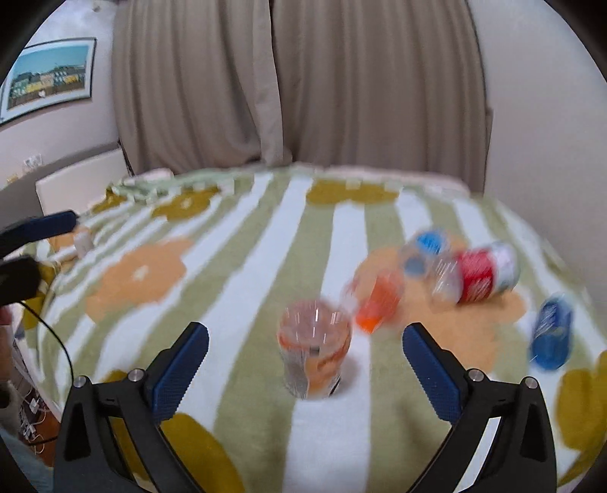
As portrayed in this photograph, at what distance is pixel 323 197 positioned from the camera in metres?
0.51

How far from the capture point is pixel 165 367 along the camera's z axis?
0.227 ft

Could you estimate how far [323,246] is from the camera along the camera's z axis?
36.4 cm

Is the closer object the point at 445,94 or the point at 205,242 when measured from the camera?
the point at 205,242

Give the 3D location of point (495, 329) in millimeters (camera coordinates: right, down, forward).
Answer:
(212, 79, 189)

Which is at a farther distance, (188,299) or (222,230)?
(222,230)

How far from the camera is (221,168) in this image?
100.8 cm

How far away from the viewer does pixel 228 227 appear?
0.46 metres

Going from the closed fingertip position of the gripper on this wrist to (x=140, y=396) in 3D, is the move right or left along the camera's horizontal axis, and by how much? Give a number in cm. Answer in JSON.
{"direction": "left", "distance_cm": 5.5}

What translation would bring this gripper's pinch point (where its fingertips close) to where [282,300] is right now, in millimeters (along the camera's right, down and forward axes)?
(-28, 12, 139)

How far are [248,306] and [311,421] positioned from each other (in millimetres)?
151

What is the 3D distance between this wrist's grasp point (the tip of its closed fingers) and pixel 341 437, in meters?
0.10

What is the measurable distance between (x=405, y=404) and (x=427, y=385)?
10.0cm

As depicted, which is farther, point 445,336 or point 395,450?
point 445,336

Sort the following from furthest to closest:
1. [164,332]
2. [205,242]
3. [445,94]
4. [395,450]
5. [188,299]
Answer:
[445,94] > [205,242] > [188,299] > [164,332] > [395,450]

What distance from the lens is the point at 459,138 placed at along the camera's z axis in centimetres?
75.4

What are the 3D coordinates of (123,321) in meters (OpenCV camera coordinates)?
(-0.243, 0.084, 0.234)

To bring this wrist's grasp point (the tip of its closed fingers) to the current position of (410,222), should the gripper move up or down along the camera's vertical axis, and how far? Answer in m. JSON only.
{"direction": "up", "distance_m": 0.104}

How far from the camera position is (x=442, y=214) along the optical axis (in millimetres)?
413

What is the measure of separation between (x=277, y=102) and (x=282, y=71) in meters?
0.27

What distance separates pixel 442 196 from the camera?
46.6 centimetres

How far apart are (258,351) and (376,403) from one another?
0.390 ft

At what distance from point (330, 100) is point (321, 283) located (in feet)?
2.84

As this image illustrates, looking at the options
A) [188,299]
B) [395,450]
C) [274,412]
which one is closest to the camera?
[395,450]

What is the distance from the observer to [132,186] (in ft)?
2.88

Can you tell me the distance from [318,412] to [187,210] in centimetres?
62.2

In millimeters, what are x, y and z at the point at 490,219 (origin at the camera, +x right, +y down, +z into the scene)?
(389, -84, 375)
